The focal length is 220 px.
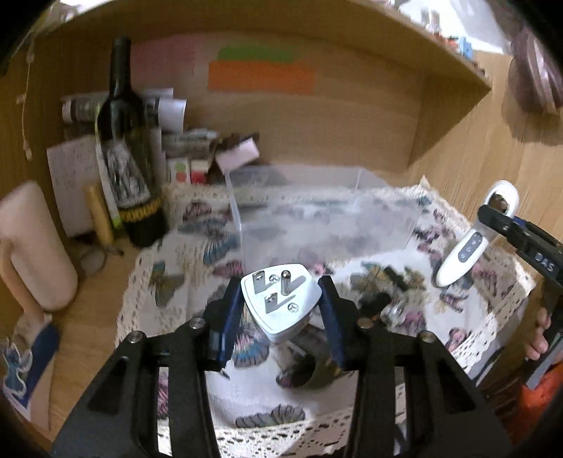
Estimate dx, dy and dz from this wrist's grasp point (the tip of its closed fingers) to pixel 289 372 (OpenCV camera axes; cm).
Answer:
(0.7, 8.6, 2.1)

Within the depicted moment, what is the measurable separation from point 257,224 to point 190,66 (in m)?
0.339

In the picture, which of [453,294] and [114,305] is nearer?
[114,305]

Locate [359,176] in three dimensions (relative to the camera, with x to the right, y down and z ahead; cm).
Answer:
(15.0, -9.8, 38.8)

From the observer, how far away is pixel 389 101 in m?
0.407

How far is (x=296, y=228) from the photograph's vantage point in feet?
0.706

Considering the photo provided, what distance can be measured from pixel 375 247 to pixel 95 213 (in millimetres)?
409

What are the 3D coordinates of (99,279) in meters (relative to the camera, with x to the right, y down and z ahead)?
(-0.244, 0.069, 0.206)

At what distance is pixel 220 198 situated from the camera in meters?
0.339

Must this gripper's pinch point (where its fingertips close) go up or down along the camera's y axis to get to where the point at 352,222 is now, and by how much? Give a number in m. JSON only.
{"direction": "up", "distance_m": 0.041}

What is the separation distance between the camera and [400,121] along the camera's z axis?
44.1 cm

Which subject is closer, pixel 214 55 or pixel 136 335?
pixel 136 335

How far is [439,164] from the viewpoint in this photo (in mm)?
406

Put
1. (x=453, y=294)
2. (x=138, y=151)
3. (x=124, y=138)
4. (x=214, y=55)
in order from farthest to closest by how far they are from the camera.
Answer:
1. (x=214, y=55)
2. (x=453, y=294)
3. (x=138, y=151)
4. (x=124, y=138)

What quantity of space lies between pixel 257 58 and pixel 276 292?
40.8cm

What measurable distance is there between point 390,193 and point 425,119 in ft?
1.029

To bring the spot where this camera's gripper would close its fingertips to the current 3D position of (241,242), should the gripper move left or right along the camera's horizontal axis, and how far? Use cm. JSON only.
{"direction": "left", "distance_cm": 3.8}

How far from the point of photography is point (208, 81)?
0.317m

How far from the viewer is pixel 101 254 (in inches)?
9.53

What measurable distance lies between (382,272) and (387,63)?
18.08 inches

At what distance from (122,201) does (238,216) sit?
161mm

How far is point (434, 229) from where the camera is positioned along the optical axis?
360 mm

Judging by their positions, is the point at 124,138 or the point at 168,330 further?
the point at 124,138

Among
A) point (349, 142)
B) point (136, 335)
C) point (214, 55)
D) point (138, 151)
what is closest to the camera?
point (136, 335)

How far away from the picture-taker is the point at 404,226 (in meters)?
0.270

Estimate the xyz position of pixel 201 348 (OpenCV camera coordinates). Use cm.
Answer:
(-2.9, 4.3, 6.5)

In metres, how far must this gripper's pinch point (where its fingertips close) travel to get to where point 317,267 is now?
0.138
